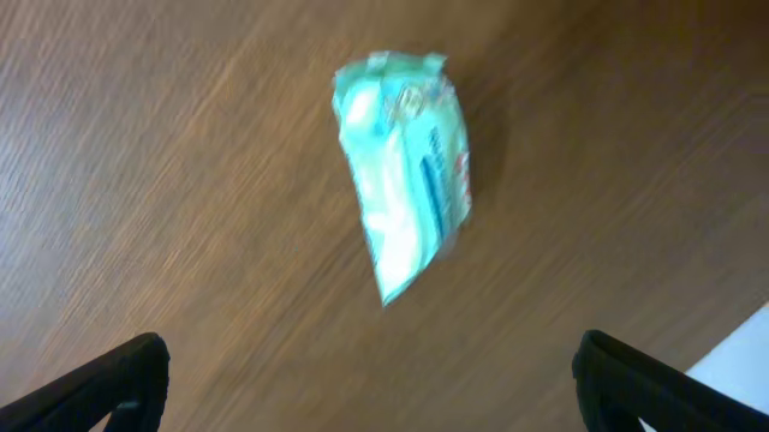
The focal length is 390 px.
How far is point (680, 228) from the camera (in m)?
0.319
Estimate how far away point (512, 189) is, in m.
0.261
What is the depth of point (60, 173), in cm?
19.3
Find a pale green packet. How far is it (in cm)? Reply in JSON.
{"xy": [403, 168], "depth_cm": 18.4}
